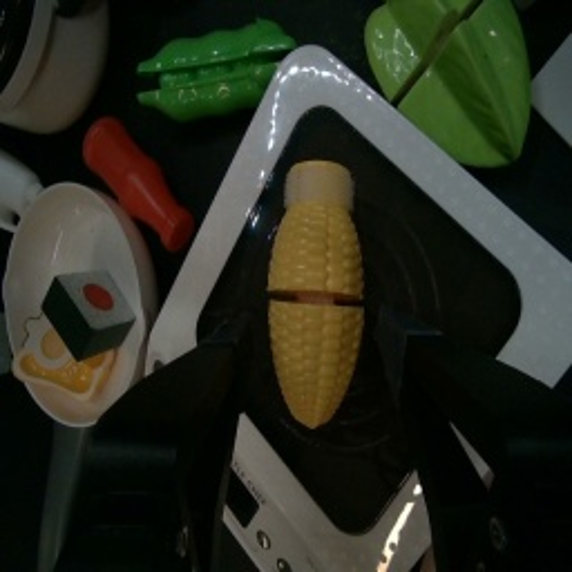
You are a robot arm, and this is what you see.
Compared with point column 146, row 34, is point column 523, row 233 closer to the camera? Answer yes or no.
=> Yes.
